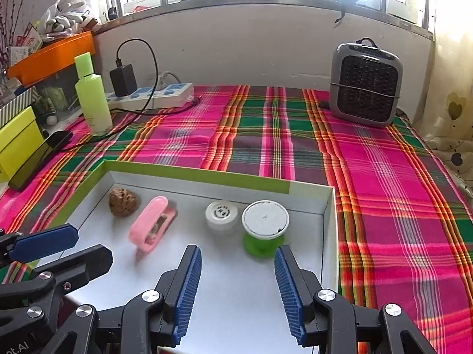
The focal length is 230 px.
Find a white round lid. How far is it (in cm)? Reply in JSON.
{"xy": [265, 219], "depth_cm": 16.2}
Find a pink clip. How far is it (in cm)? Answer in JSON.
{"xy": [151, 224], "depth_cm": 17.6}
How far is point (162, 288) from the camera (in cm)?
8.3
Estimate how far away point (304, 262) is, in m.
0.169
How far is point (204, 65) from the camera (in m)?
0.522
